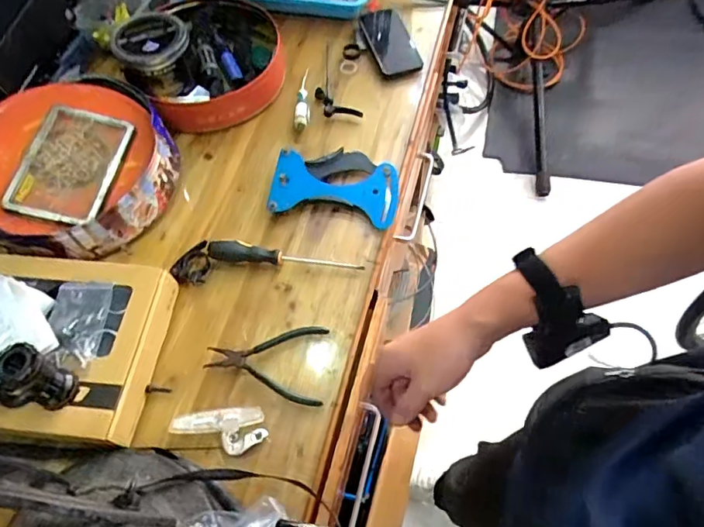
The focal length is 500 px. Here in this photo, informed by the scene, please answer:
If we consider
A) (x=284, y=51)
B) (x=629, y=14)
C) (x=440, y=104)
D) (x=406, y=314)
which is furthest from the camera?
(x=629, y=14)

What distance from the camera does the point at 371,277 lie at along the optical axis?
2.351ft

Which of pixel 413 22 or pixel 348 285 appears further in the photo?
pixel 413 22

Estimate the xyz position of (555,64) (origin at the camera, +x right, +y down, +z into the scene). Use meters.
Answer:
(0.863, -0.844, 2.124)

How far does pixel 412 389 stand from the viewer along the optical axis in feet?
1.431

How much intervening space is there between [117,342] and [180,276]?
128mm

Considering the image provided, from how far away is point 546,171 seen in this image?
5.915 feet

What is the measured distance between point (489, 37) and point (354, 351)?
1.795 meters

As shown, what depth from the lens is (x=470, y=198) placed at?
174.7 cm

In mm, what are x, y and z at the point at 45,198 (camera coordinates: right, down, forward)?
(-433, -91, 706)

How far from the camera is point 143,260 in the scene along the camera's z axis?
0.733m

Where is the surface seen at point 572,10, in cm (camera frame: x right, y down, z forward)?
(93.6, -107.5, 212.5)

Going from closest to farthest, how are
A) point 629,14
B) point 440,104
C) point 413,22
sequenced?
1. point 413,22
2. point 440,104
3. point 629,14

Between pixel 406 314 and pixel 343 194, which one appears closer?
pixel 343 194

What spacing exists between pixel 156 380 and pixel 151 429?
0.205 ft

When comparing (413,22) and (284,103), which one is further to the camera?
(413,22)

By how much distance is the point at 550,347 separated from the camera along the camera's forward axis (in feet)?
1.455

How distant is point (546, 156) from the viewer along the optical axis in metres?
1.841

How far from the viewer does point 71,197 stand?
714 millimetres

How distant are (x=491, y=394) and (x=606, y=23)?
194.9 centimetres

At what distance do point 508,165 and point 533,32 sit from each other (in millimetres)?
611

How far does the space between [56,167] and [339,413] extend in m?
0.544

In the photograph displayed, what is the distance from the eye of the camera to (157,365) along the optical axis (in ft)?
2.144
